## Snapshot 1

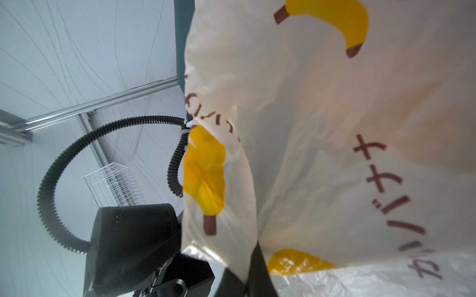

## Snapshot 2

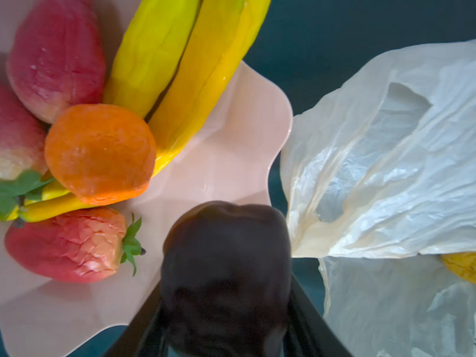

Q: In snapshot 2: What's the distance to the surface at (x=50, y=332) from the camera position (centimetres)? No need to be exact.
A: about 13 cm
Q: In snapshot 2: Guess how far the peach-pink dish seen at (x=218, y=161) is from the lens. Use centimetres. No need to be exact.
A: about 18 cm
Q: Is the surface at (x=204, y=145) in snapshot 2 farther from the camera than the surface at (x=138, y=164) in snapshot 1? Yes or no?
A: no
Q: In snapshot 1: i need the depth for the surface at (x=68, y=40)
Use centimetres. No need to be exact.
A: about 44 cm
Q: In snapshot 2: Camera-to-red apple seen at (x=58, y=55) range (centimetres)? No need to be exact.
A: about 9 cm
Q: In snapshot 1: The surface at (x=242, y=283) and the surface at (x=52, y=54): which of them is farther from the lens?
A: the surface at (x=52, y=54)
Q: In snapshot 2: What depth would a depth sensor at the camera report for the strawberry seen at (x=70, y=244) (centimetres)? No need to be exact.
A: about 12 cm
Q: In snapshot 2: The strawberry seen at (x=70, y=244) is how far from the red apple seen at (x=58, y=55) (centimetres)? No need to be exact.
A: about 10 cm
